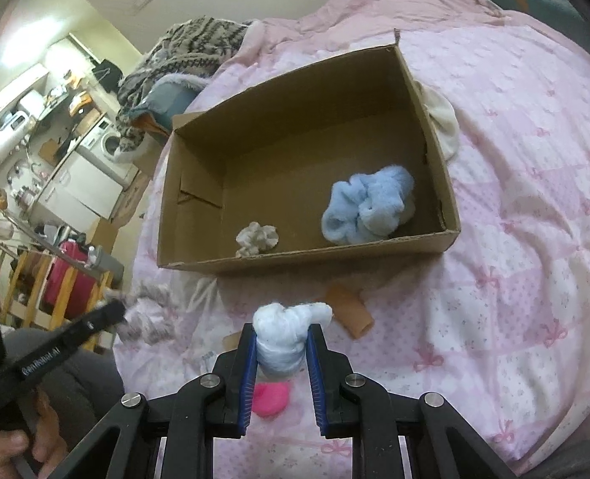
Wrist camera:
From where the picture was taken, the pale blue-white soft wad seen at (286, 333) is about 4.3 in away.
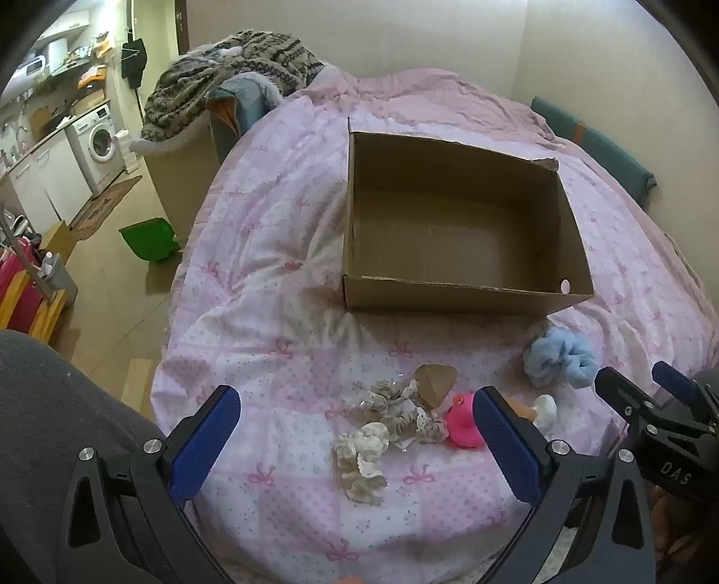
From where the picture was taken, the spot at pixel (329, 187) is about 17.3 in away.
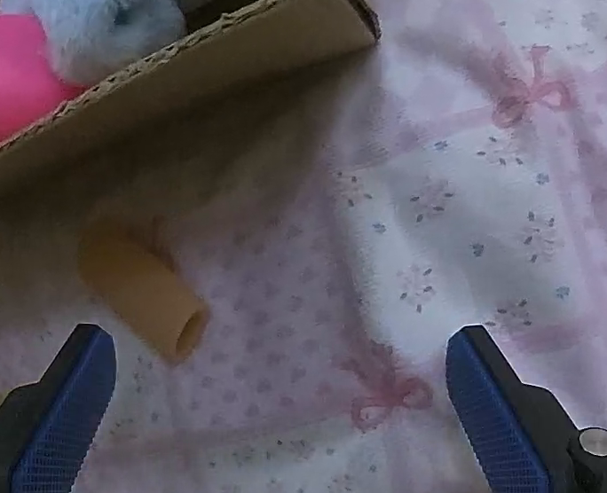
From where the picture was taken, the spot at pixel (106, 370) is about 4.4 in away.
